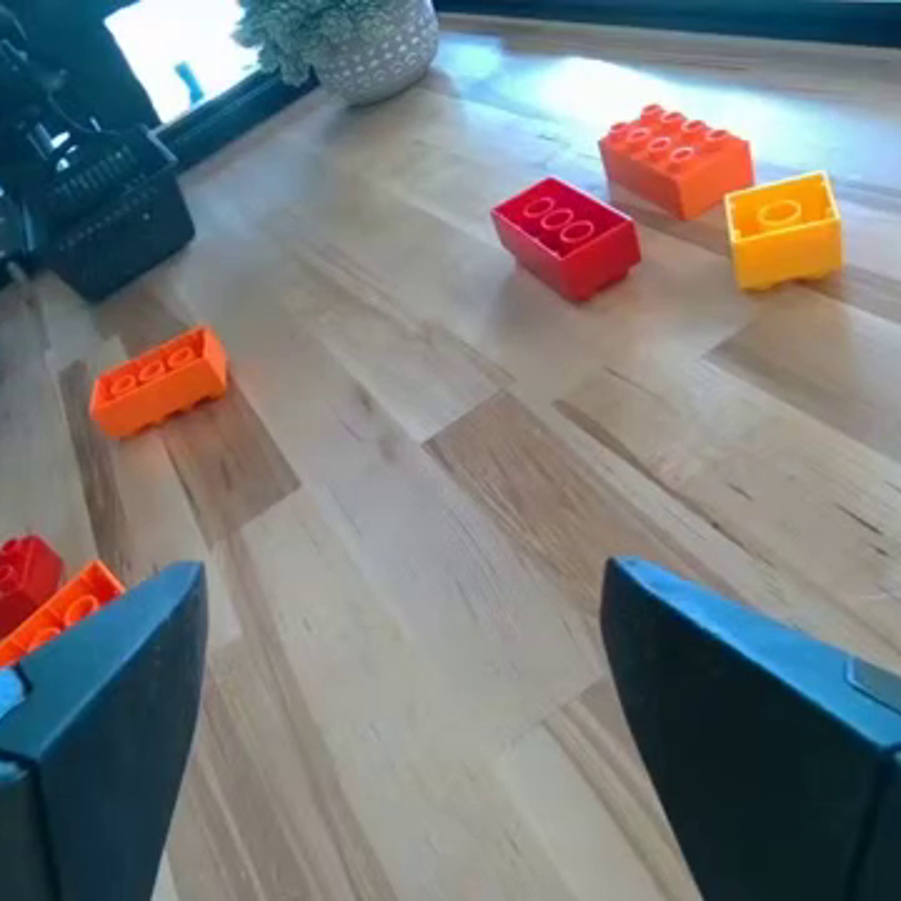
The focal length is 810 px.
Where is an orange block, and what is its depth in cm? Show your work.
Pixel: (674, 158)
Opposite edges: (656, 202), (697, 121)
Size in pixels = √((697 − 656)² + (202 − 121)²) = 91 px
Real size ≈ 3.8 cm
Depth = focal length × real size ÷ size in pixels = 810 × 3.8 ÷ 91 = 33.8 cm
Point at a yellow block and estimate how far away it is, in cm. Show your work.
Pixel: (784, 223)
Opposite edges: (775, 183), (794, 279)
Size in pixels = √((794 − 775)² + (279 − 183)²) = 98 px
Real size ≈ 3.5 cm
Depth = focal length × real size ÷ size in pixels = 810 × 3.5 ÷ 98 = 28.9 cm
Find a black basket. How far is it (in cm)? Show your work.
Pixel: (116, 213)
Opposite edges: (41, 253), (174, 160)
Size in pixels = √((174 − 41)² + (253 − 160)²) = 162 px
Real size ≈ 10.3 cm
Depth = focal length × real size ÷ size in pixels = 810 × 10.3 ÷ 162 = 51.5 cm
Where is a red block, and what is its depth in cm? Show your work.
Pixel: (566, 234)
Opposite edges: (535, 274), (594, 200)
Size in pixels = √((594 − 535)² + (274 − 200)²) = 95 px
Real size ≈ 3.7 cm
Depth = focal length × real size ÷ size in pixels = 810 × 3.7 ÷ 95 = 31.5 cm
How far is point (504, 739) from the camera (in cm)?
20.8
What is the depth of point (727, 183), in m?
0.327
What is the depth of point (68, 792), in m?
0.063
